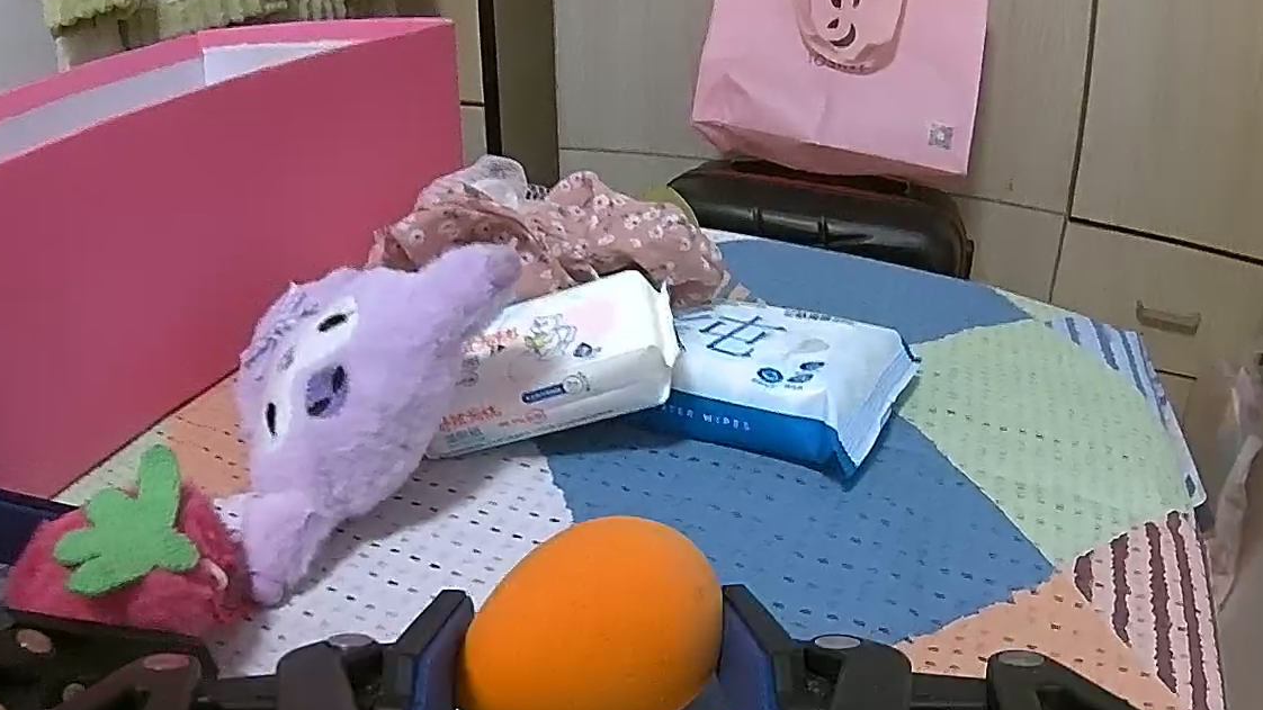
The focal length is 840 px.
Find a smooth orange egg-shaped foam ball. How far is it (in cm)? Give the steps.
Position in the image: (600, 637)
Edges: (471, 626), (722, 626)
Apparent span = 722 - 471 = 251 px
Actual span ≈ 4.1 cm
Distance = focal length * actual span / apparent span = 840 * 4.1 / 251 = 13.7 cm
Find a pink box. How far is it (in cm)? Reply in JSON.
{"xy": [30, 271], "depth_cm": 21.0}
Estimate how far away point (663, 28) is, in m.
0.989
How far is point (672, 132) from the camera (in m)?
1.060
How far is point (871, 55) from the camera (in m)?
0.803
